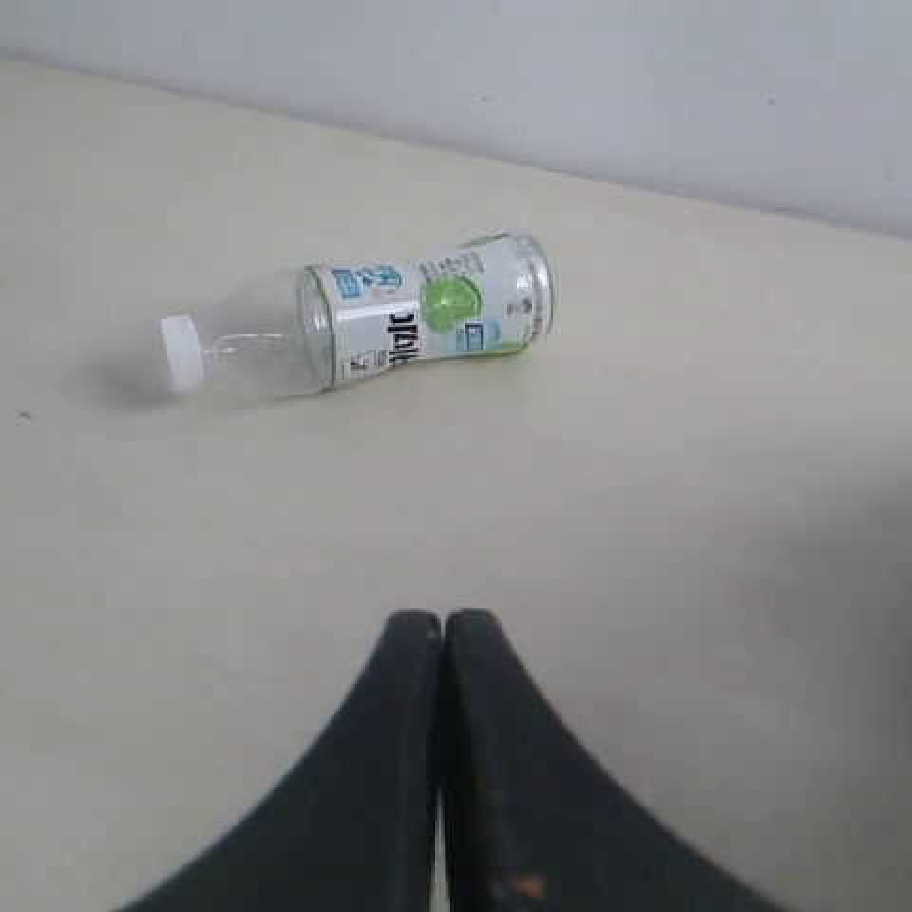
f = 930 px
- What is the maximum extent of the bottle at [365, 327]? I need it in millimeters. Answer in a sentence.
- End to end, the bottle at [365, 327] spans about 215 mm.
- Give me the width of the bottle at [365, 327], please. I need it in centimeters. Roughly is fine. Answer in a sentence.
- The bottle at [365, 327] is approximately 6 cm in width.
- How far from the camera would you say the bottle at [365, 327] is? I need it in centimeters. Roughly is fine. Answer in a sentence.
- Along the camera's viewing axis, the bottle at [365, 327] is 50 cm out.
